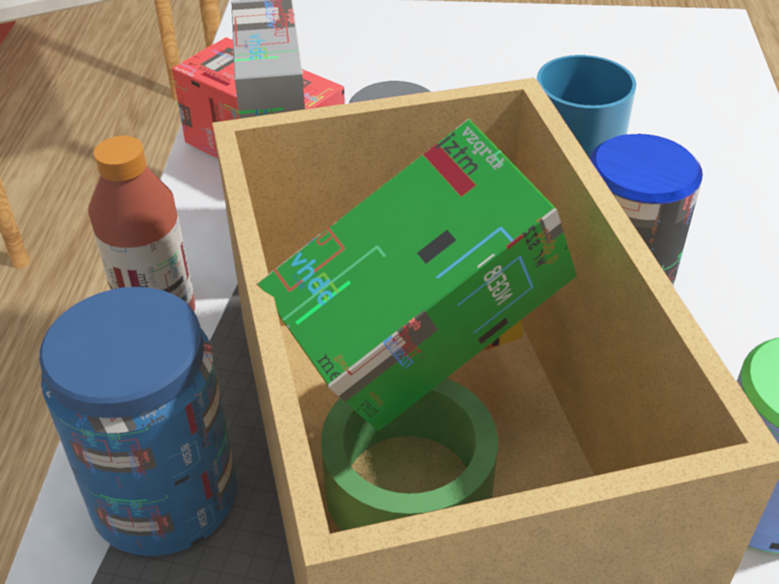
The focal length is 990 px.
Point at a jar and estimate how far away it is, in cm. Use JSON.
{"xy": [140, 418], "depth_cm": 48.2}
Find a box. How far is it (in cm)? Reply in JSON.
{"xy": [422, 275], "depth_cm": 45.4}
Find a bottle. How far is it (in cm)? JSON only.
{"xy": [137, 222], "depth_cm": 62.3}
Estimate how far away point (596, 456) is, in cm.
58.9
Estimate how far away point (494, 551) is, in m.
0.396
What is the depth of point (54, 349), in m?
0.492
